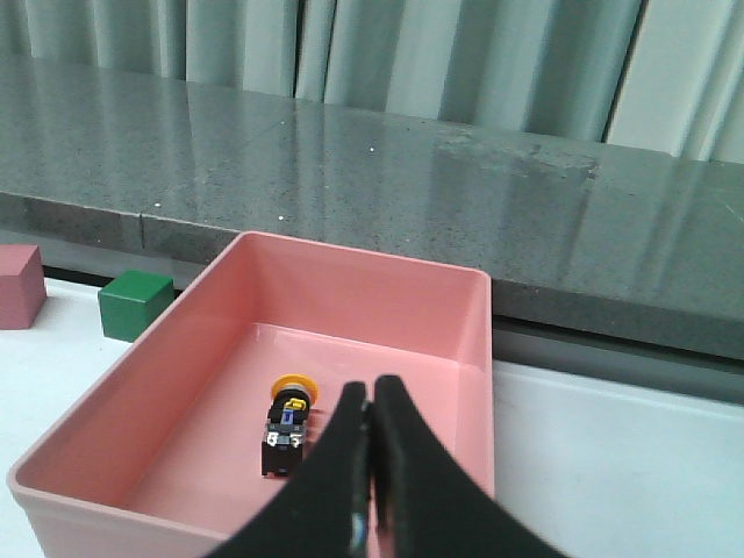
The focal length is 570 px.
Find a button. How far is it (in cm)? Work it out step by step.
Pixel: (286, 419)
Edges: (277, 477), (297, 376)
Size in pixels = √((297 − 277)² + (477 − 376)²) = 103 px
Actual size ≈ 8.1 cm
Depth = focal length × actual size ÷ size in pixels = 570 × 8.1 ÷ 103 = 44.8 cm
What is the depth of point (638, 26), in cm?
102.3
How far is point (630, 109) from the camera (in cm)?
107.3
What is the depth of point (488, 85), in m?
1.134
